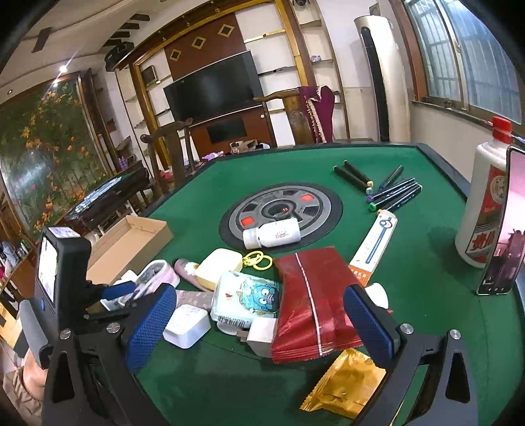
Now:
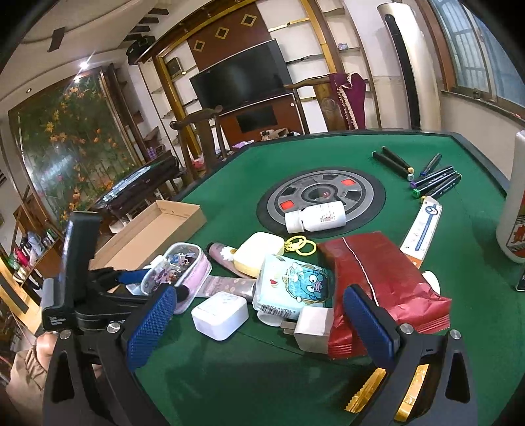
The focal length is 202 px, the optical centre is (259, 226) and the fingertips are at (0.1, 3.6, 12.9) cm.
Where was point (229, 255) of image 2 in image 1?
[192, 270]
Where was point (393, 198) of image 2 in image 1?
[350, 212]
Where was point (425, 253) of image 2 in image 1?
[375, 266]
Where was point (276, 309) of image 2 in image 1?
[231, 319]
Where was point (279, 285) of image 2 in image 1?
[233, 298]
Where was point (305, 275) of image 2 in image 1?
[258, 289]
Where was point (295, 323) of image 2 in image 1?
[248, 332]
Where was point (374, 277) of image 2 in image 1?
[316, 292]
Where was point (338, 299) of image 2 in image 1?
[283, 311]
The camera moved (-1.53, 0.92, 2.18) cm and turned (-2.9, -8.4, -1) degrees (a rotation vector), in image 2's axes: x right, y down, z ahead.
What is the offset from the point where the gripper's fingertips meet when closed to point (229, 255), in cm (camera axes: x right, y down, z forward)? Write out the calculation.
In image 1: (192, 270)
Lens distortion: small
With the camera's turn undone = (192, 270) rotated by (2.9, 8.4, 1) degrees = (223, 257)
Disparity in x = 223 − 229 = -6 px, too small to triangulate
Depth by eye ≈ 26.4 cm
Right of the camera = (x − centre x) × depth / focal length = (229 − 259) × 26.4 / 202 = -3.9 cm
Down from the camera = (y − centre y) × depth / focal length = (255 − 226) × 26.4 / 202 = 3.8 cm
From the fingertips = (right, down, depth) − fingertips = (-3.9, 3.8, 26.4) − (0.1, 3.6, 12.9) = (-4.0, 0.2, 13.5) cm
If I closed now, would that point be between the fingertips? no
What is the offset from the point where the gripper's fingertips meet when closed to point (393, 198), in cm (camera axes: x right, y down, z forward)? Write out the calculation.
In image 1: (350, 212)
Lens distortion: too large to triangulate
Depth by eye ≈ 26.9 cm
Right of the camera ≈ 21.4 cm
Down from the camera ≈ -4.5 cm
From the fingertips = (right, down, depth) − fingertips = (21.4, -4.5, 26.9) − (0.1, 3.6, 12.9) = (21.3, -8.1, 14.0) cm
If I closed now, would that point be between the fingertips? no
